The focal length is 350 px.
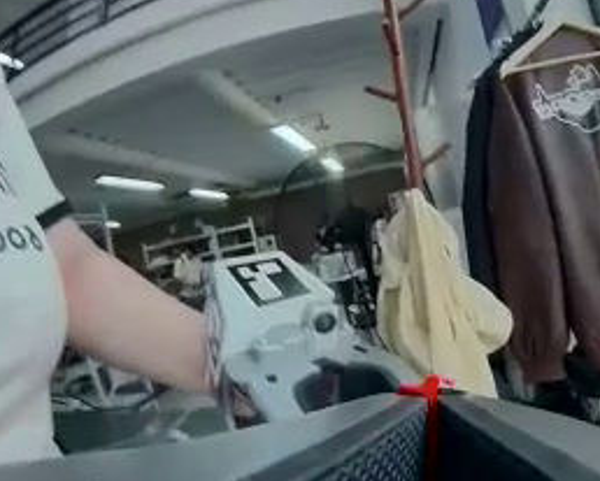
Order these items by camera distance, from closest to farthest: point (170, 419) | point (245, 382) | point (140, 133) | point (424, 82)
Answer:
1. point (245, 382)
2. point (170, 419)
3. point (424, 82)
4. point (140, 133)

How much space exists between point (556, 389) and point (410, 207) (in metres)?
1.037

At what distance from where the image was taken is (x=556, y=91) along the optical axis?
59.4cm

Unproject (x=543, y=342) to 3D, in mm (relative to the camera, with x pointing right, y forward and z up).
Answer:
(480, 587, -226)

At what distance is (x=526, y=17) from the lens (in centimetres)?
83.4

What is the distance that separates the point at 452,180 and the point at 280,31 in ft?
4.903

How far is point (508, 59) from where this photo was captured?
0.632 meters

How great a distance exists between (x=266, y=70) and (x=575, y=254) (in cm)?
338.4

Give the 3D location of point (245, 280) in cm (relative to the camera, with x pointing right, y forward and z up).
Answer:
(-4.0, 27.1, -2.9)

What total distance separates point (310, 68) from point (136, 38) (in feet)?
5.373

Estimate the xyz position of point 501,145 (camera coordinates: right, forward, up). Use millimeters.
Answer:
(427, 657, 212)

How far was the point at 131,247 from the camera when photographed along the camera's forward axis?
21.017ft

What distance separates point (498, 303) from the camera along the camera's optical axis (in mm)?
629

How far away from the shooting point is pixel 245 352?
241 mm

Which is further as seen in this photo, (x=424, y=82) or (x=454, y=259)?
(x=424, y=82)

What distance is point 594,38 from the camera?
0.568 m

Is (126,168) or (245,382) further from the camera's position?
(126,168)

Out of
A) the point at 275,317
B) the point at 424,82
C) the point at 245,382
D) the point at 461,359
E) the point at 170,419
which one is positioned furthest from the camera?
the point at 424,82

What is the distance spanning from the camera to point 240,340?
0.794 ft

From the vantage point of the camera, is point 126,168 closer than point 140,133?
No

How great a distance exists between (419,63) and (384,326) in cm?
323.4

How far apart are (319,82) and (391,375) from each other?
386.7cm

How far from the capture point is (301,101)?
405.7cm
